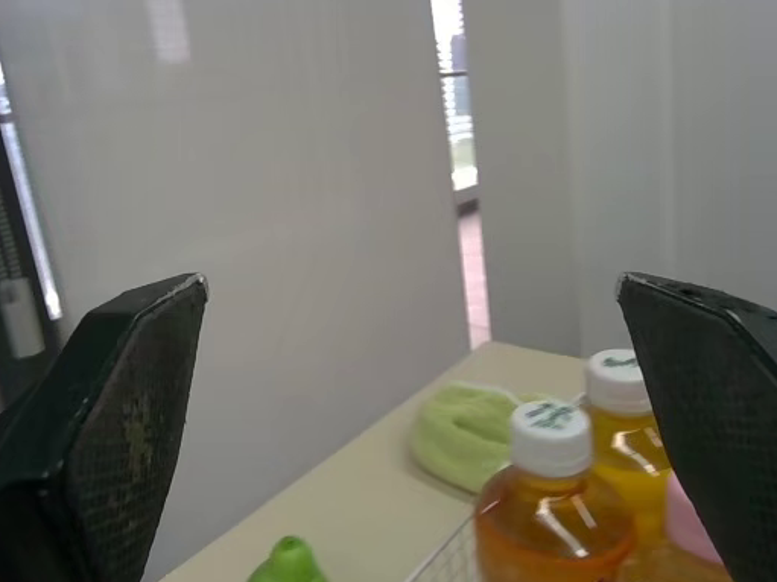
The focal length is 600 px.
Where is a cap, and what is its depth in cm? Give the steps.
Pixel: (551, 427)
Endpoints: (551, 398), (551, 477)
Span in pixels = 477 - 398 = 79 px
True span ≈ 3.0 cm
Distance = focal length * true span / span in pixels = 600 * 3.0 / 79 = 22.8 cm
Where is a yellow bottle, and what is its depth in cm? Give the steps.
Pixel: (554, 529)
Endpoints: (478, 499), (621, 499)
Span in pixels = 621 - 478 = 143 px
True span ≈ 5.2 cm
Distance = focal length * true span / span in pixels = 600 * 5.2 / 143 = 21.8 cm
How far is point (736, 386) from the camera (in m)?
0.070
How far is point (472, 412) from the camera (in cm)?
66.9
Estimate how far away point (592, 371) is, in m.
0.252
